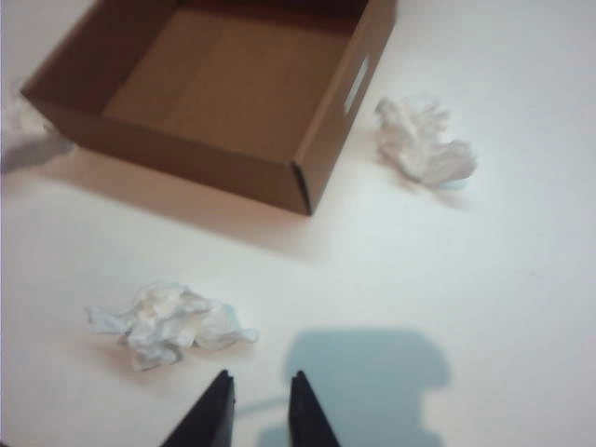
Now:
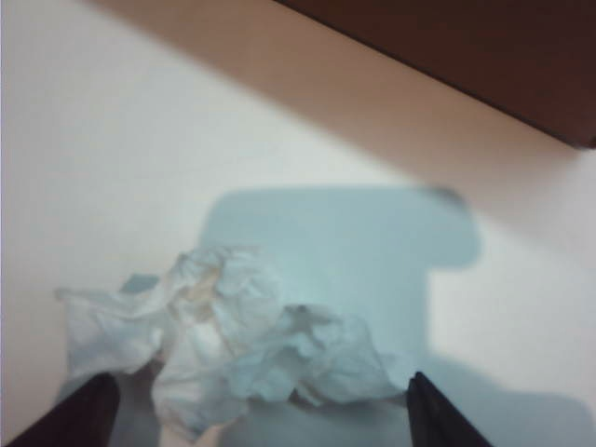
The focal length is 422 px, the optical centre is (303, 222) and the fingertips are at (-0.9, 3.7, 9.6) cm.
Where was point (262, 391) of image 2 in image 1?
[177, 340]
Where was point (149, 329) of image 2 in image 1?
[126, 321]
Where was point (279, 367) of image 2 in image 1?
[186, 330]
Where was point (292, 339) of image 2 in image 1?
[184, 307]
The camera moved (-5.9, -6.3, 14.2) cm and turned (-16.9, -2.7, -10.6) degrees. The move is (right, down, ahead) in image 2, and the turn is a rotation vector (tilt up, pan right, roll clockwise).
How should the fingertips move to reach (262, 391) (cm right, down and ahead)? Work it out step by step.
Match in image 1: (177, 340)
Lens distortion: small
Corrected for the turn = (177, 340) rotated by (16.9, 2.7, 10.6) degrees = (194, 190)
Parallax in y = 190 - 391 = -201 px
Pixels from centre = 190 - 222 = -32 px
Depth = (focal length * move down - pixels from centre * move ahead) / parallax = (422 * (-6.3) - (-32) * 14.2) / (-201) = (-2658.6 - (-454.4)) / (-201) = -2204.2 / (-201) = 11.0 cm
Right of the camera = (x - centre x) * depth / focal length = (262 - 303) * 11.0 / 422 = -1.1 cm
Down from the camera = (y - centre y) * depth / focal length = (391 - 222) * 11.0 / 422 = 4.4 cm
From the fingertips = (right, down, depth) - fingertips = (-1.1, 4.4, 11.0) - (-0.9, 3.7, 9.6) = (-0.2, 0.7, 1.4) cm
Between the fingers? maybe
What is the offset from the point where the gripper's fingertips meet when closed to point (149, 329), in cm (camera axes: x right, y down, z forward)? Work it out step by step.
Match in image 1: (126, 321)
Lens distortion: small
Corrected for the turn = (126, 321) rotated by (16.9, 2.7, 10.6) degrees = (148, 164)
Parallax in y = 164 - 329 = -165 px
Pixels from centre = 164 - 222 = -58 px
Depth = (focal length * move down - pixels from centre * move ahead) / parallax = (422 * (-6.3) - (-58) * 14.2) / (-165) = (-2658.6 - (-823.6)) / (-165) = -1835 / (-165) = 11.1 cm
Right of the camera = (x - centre x) * depth / focal length = (149 - 303) * 11.1 / 422 = -4.1 cm
Down from the camera = (y - centre y) * depth / focal length = (329 - 222) * 11.1 / 422 = 2.8 cm
From the fingertips = (right, down, depth) - fingertips = (-4.1, 2.8, 11.1) - (-0.9, 3.7, 9.6) = (-3.2, -0.9, 1.5) cm
Between the fingers? no
